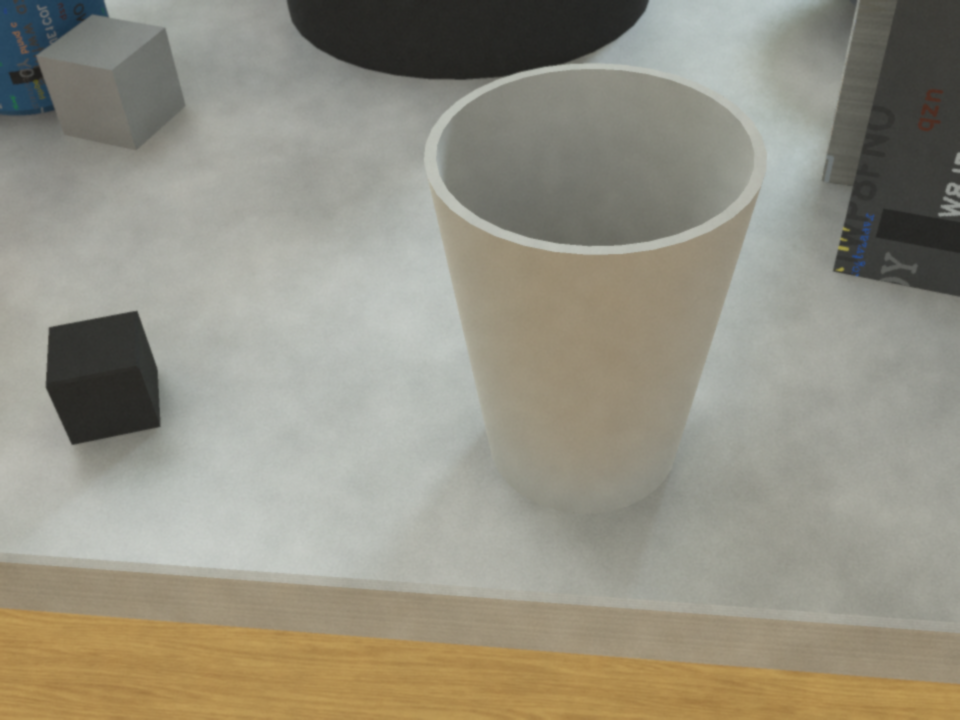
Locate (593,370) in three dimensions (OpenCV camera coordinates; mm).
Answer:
(29, 3, 273)

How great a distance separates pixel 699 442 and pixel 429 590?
9.9 cm

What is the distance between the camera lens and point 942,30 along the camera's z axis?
1.077 feet

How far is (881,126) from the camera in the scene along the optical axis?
1.168 ft

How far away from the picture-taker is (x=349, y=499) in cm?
33.4

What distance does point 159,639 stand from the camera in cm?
134.4

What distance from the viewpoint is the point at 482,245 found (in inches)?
9.99

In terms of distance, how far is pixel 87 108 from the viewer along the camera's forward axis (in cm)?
47.4

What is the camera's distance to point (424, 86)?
1.673ft

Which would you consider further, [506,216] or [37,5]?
[37,5]

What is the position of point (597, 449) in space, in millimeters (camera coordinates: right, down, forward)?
(32, 25, 300)

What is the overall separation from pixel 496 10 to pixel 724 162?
234 mm

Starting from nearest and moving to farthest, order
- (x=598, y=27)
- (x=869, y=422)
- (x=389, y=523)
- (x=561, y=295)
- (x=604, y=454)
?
(x=561, y=295) → (x=604, y=454) → (x=389, y=523) → (x=869, y=422) → (x=598, y=27)

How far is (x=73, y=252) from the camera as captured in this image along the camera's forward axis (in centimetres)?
42.9

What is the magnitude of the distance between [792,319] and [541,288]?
0.162 meters

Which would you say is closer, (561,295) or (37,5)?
(561,295)

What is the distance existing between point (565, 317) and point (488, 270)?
0.071 ft
